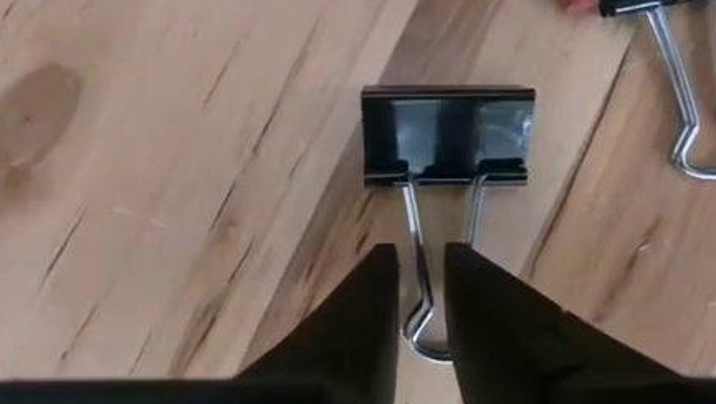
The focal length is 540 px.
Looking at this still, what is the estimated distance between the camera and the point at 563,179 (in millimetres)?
106

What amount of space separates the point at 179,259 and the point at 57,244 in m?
0.026

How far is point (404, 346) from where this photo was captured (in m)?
0.109

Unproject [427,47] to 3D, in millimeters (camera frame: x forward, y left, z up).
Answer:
(108, -14, 32)

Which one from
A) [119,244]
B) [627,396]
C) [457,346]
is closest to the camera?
[627,396]

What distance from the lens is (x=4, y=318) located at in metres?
0.115

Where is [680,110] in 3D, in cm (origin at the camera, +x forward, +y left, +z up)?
(10.4, -6.5, 1.8)

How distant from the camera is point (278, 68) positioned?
11.0 centimetres

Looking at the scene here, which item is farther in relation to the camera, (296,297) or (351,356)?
(296,297)

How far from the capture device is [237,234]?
111mm

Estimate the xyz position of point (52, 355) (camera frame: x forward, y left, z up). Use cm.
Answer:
(11.5, 6.4, -3.2)

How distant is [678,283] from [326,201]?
0.238 feet

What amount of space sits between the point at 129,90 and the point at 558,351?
0.315 feet

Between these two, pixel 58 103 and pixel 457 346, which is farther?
pixel 58 103

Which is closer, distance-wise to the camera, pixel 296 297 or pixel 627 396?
pixel 627 396

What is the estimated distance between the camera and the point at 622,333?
0.106 m

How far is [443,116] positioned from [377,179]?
1.8cm

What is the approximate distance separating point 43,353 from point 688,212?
0.135m

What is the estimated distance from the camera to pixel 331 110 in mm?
109

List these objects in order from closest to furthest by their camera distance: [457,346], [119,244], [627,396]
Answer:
[627,396]
[457,346]
[119,244]

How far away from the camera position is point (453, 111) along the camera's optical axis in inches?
3.89

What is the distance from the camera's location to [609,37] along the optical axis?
10.5 centimetres
